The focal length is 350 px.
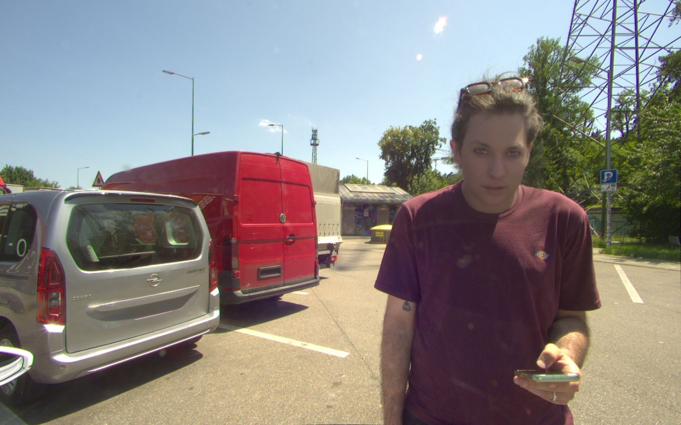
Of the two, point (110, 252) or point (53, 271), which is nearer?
point (53, 271)

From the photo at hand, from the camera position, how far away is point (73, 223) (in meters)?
2.88

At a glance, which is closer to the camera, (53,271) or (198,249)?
(53,271)

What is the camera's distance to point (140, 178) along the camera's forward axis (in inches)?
260

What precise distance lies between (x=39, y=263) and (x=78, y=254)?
0.82 ft

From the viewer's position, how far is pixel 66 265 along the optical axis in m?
2.76

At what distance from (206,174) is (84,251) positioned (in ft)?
8.15

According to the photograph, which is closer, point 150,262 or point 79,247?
point 79,247

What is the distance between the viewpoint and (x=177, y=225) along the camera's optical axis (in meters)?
3.66

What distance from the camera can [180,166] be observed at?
579 centimetres

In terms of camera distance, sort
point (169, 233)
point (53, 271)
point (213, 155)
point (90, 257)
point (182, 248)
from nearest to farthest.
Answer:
point (53, 271) < point (90, 257) < point (182, 248) < point (169, 233) < point (213, 155)

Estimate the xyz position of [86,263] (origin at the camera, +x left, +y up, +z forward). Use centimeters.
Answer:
(211, -36, 288)

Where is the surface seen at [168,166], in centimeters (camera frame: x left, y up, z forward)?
(300, 87, 604)

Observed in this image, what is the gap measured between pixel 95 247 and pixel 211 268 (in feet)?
3.55

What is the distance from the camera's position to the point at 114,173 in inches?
286

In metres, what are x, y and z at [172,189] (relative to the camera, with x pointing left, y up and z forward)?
(2.82, 0.48, 5.82)

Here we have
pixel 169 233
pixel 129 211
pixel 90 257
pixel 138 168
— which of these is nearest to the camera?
pixel 90 257

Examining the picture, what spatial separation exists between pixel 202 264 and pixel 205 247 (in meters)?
0.19

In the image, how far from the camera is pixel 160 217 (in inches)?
161

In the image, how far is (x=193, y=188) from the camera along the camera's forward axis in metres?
5.47

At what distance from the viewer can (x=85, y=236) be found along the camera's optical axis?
3.06 meters

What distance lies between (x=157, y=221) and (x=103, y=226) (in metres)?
1.03

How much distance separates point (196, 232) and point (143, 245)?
72cm
